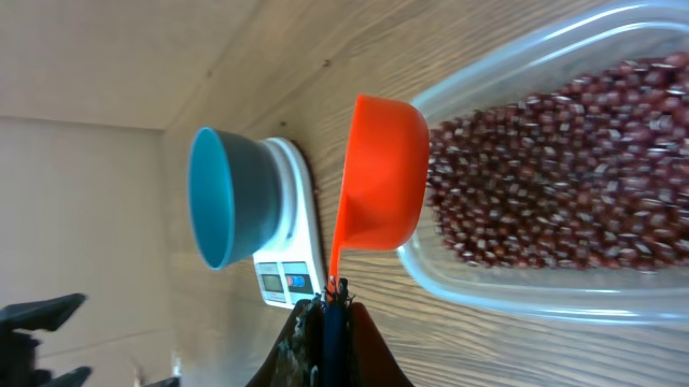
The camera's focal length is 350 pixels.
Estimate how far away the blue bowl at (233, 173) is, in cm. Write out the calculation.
Real size: about 13.7 cm
Opposite edges: (234, 134), (234, 261)
Size in pixels = 261 - 134 = 127 px
Depth = focal length * real size / size in pixels = 350 * 13.7 / 127 = 37.8 cm
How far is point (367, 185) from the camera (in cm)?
12.0
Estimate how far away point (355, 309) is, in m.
0.09
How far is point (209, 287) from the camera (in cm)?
76.0
